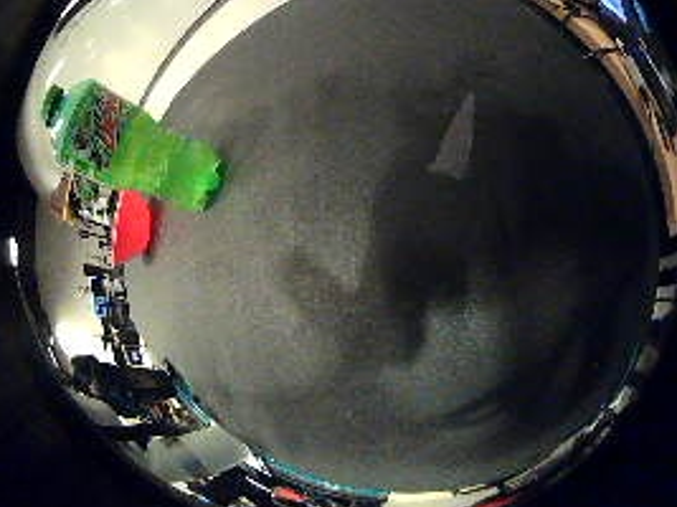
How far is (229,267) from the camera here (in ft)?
0.523

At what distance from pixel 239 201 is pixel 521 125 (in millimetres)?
226

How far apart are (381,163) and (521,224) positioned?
0.290ft

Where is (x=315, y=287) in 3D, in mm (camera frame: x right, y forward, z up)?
(-14, 123, -22)

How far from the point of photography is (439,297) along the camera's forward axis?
93 millimetres

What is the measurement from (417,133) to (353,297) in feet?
0.353

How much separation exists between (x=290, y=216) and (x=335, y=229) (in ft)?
0.124

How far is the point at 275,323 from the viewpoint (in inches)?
5.32

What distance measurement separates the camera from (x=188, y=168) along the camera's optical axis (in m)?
0.138

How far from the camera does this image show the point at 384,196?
0.352 ft

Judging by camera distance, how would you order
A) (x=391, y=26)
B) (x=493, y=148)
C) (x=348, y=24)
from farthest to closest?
(x=348, y=24) → (x=391, y=26) → (x=493, y=148)

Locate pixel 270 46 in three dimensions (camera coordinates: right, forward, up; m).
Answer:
(-0.129, 0.191, 0.328)

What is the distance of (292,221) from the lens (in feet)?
0.437

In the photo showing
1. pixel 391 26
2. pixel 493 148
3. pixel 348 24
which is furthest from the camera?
pixel 348 24

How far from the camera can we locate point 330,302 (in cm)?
11.8

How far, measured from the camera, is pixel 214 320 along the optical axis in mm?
167

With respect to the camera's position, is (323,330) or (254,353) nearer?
(323,330)

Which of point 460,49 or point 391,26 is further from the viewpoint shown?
point 391,26

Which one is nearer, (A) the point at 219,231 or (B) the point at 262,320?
(B) the point at 262,320

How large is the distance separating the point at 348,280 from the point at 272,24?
534mm

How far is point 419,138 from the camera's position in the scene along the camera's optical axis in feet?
0.323

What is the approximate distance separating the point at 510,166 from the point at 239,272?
0.665 ft

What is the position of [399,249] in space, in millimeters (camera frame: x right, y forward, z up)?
(33, 103, 1)
